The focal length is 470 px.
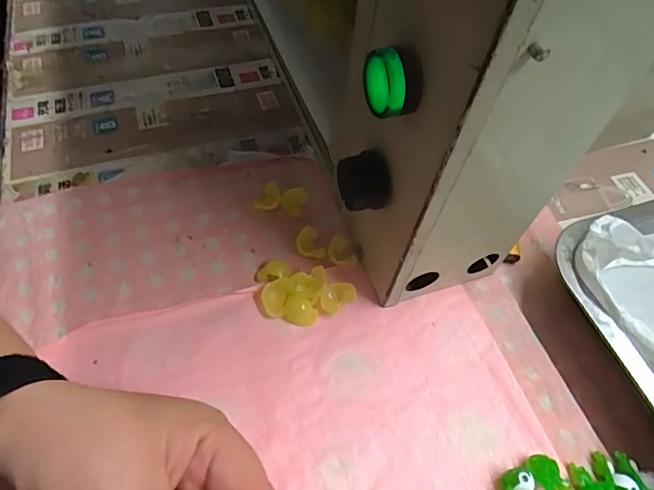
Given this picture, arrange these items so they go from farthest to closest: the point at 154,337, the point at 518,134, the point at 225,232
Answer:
the point at 225,232 > the point at 154,337 > the point at 518,134

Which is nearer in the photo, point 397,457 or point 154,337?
point 397,457

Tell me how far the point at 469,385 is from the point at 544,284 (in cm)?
9.5

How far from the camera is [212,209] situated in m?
0.33

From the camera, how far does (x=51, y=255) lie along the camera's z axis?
30.4cm

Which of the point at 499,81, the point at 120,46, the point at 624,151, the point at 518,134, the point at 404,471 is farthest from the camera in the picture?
the point at 120,46

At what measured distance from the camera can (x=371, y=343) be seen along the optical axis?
0.931 ft

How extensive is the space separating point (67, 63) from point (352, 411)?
0.40 metres

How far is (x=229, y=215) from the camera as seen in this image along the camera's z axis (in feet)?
1.08

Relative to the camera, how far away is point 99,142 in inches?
14.49

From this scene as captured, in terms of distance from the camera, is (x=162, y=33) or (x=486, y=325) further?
(x=162, y=33)

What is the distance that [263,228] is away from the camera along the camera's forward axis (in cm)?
32.2

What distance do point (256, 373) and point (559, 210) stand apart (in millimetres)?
255

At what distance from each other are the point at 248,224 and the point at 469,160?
0.574 ft

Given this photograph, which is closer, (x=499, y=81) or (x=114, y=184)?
(x=499, y=81)

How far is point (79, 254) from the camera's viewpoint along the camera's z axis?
0.30 meters

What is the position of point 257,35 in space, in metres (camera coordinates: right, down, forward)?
(-0.071, -0.214, 0.473)

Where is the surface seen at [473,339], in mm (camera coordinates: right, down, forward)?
(90, 58, 290)

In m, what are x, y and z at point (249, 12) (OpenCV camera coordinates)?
(-0.083, -0.247, 0.493)

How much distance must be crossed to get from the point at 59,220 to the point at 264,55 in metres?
0.24

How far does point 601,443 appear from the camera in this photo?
265mm

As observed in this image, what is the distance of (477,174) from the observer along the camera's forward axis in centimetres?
20.4
